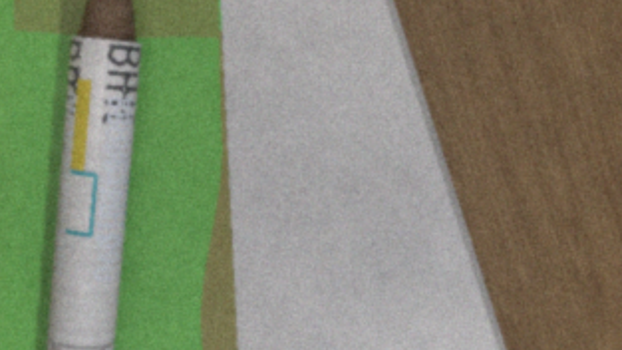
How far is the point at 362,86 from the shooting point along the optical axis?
0.615 ft

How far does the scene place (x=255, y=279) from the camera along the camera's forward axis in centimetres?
19.0

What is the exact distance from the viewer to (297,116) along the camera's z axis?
7.34 inches

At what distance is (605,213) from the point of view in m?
0.889

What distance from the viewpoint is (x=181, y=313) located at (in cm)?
18.7

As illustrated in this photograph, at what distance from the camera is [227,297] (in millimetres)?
188

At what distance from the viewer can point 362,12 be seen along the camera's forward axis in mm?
186

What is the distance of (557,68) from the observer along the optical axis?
86.5 centimetres

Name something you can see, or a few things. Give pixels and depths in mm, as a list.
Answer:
- marker (88, 261): 170 mm
